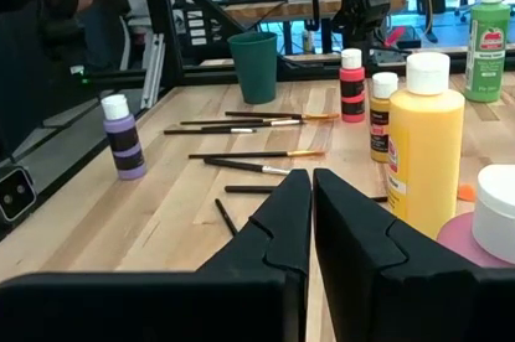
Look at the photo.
In a horizontally flipped copy of this image, which side of the purple bottle seen at column 120, row 122 would the tall yellow bottle seen at column 426, row 105 be on, left or right?
Answer: Left.
Suppose someone exchanges the positions of the tall yellow bottle seen at column 426, row 105 and the purple bottle seen at column 120, row 122; where would the tall yellow bottle seen at column 426, row 105 sit relative to the purple bottle seen at column 120, row 122 in the photo, left or right?
Answer: Left.
